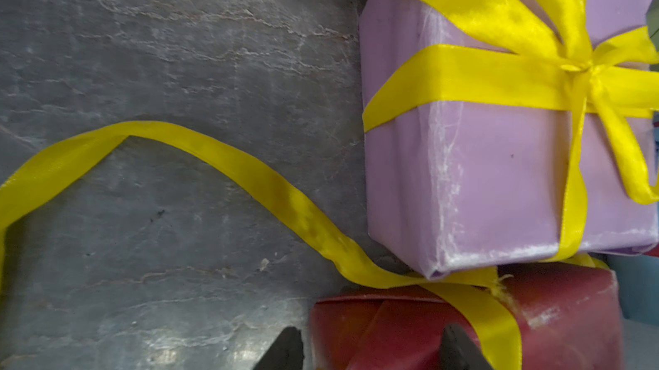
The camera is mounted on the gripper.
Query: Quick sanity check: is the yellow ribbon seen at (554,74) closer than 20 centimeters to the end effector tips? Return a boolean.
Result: true
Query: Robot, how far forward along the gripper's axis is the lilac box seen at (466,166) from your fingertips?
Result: 2.8 centimeters
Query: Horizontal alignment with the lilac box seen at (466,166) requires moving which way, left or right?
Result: right
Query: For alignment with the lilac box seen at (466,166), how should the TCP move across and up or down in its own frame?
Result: 3.5 centimeters right, 4.9 centimeters up
